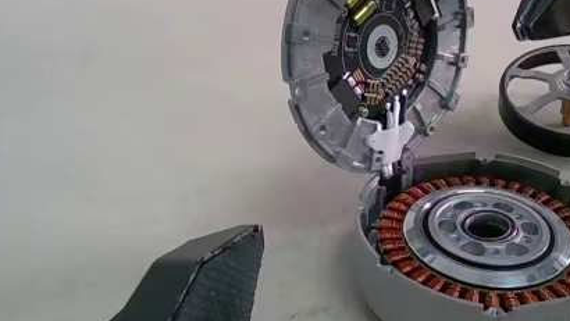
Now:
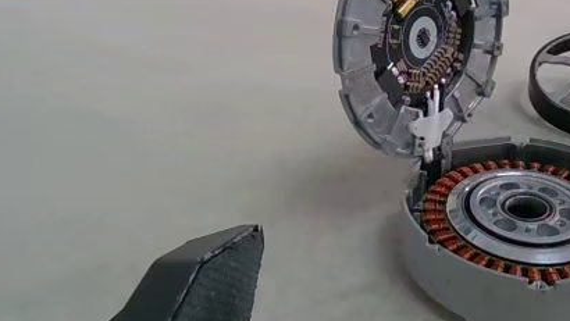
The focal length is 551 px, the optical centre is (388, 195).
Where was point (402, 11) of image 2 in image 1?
[358, 18]
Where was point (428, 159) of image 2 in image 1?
[388, 174]
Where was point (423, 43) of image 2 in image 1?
[382, 53]
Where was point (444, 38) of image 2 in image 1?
[405, 47]
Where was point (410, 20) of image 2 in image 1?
[368, 28]
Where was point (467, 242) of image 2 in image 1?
[423, 263]
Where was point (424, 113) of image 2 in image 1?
[383, 125]
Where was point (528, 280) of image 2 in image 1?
[484, 305]
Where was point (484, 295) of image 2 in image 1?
[438, 320]
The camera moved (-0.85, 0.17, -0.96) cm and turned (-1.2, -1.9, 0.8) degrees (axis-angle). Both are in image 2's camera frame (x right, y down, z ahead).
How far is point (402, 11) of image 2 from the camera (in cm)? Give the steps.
Same point in image 1: (358, 18)
Lens distortion: small
With the camera's turn undone = (358, 18) rotated by (1.2, 1.9, -0.8) degrees = (374, 6)
Shift in x = 374 − 402 = -28 px
Pixels from centre = 374 − 388 = -14 px
Depth = (focal length × move right − pixels from centre × move ahead) ÷ shift = (551 × (-0.85) − (-14) × (-0.96)) ÷ (-28) = (-468.35 − 13.44) ÷ (-28) = -481.79 ÷ (-28) = 17.2 cm
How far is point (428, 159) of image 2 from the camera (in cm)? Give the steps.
Same point in image 1: (388, 174)
Lens distortion: small
With the camera's turn undone = (388, 174) rotated by (1.2, 1.9, -0.8) degrees = (406, 162)
Shift in x = 406 − 428 = -22 px
Pixels from centre = 406 − 388 = 18 px
Depth = (focal length × move right − pixels from centre × move ahead) ÷ shift = (551 × (-0.85) − 18 × (-0.96)) ÷ (-22) = (-468.35 − (-17.28)) ÷ (-22) = -451.07 ÷ (-22) = 20.5 cm
